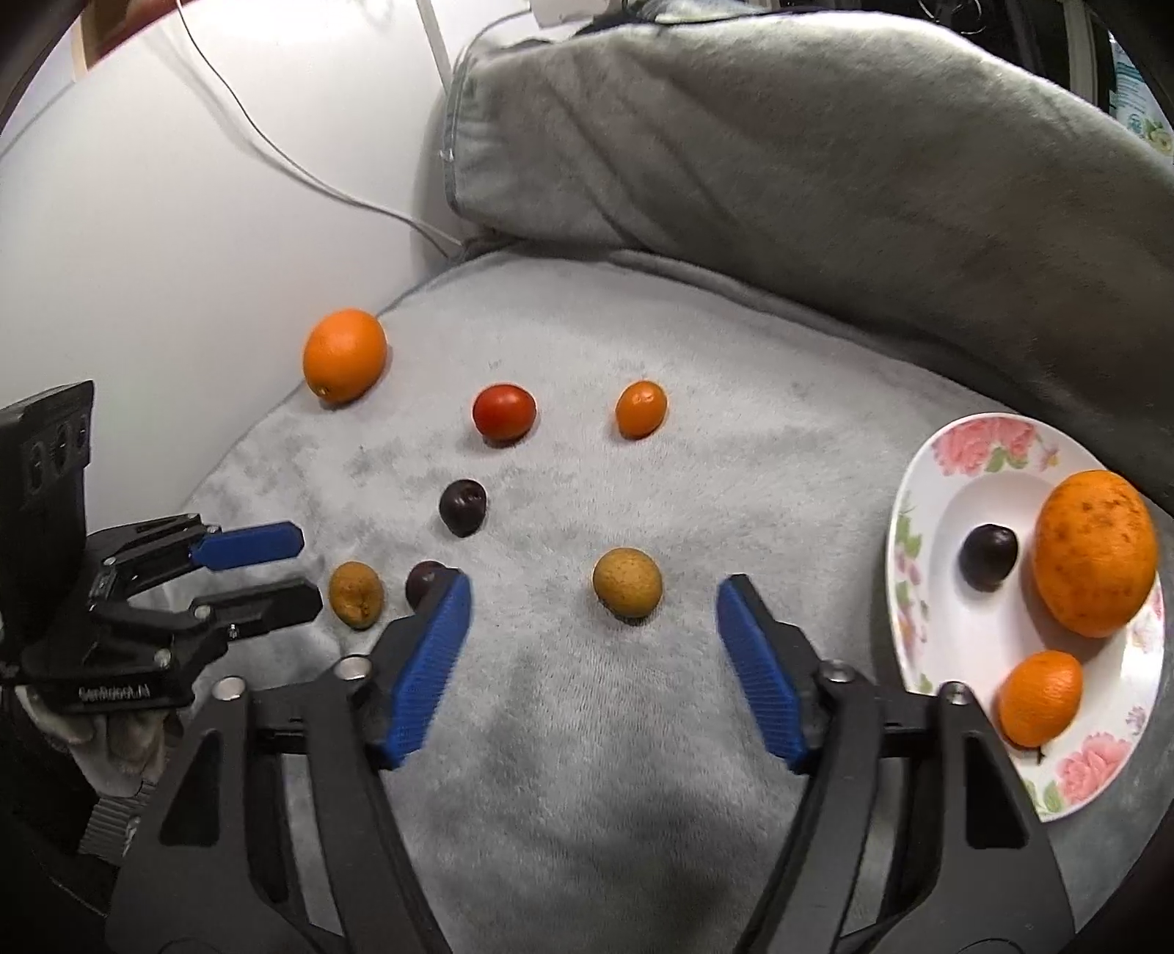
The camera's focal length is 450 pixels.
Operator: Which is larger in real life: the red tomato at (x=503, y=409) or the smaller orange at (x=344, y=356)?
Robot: the smaller orange
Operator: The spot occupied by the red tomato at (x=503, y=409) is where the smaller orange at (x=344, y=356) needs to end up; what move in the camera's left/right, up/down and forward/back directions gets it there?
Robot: right: 12.7 cm, down: 4.7 cm, back: 4.9 cm
